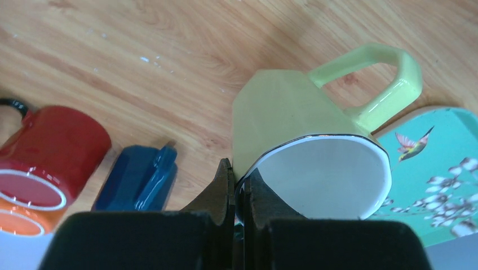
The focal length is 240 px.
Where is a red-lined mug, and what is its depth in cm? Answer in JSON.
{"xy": [53, 152], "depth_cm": 23.7}
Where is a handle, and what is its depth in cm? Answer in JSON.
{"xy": [371, 115], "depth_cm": 11.4}
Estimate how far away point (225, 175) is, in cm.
11.5
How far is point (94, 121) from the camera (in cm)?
28.5
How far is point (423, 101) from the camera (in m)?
0.250
